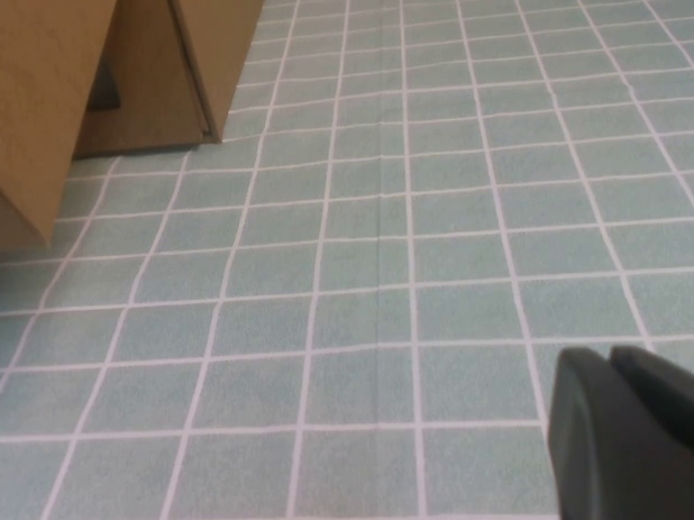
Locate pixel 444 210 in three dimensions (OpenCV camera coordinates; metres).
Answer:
(0.054, -0.027, 0.375)

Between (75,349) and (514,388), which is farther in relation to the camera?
(75,349)

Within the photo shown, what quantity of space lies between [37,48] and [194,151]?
176 millimetres

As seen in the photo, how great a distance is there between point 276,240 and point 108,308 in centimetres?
9.4

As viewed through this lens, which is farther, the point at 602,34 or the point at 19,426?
the point at 602,34

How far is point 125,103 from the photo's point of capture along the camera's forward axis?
0.438 m

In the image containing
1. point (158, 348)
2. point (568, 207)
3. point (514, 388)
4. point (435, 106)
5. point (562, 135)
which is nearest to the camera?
point (514, 388)

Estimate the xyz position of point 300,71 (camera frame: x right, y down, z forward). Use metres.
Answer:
(-0.036, -0.148, 0.534)

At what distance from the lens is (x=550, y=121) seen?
16.93 inches

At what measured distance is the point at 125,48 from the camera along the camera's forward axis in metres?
0.414

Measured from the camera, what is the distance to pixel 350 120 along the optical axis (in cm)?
46.4

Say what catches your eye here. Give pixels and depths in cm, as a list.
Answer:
- box (58, 83): 30.1 cm

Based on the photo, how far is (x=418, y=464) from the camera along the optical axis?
0.840 ft

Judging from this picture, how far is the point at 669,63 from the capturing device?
1.537 feet

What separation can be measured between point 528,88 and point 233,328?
0.273 meters

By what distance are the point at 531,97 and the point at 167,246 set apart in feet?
0.842

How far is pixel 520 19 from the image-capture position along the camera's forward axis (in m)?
0.554

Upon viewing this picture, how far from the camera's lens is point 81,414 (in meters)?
0.295
